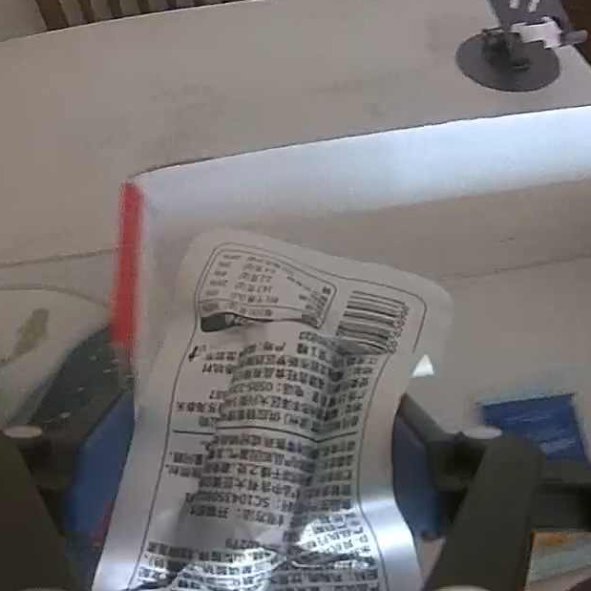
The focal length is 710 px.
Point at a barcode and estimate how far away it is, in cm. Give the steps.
Position in the image: (369, 323)
Edge pixels: (343, 312), (401, 331)
Size in the image = √((401 - 343)² + (331 - 312)²) = 61 px
Real size ≈ 1.3 cm
Depth = focal length × real size / size in the image = 710 × 1.3 / 61 = 15.1 cm
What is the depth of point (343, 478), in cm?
12.2
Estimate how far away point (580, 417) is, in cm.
31.6
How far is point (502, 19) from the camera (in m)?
0.464
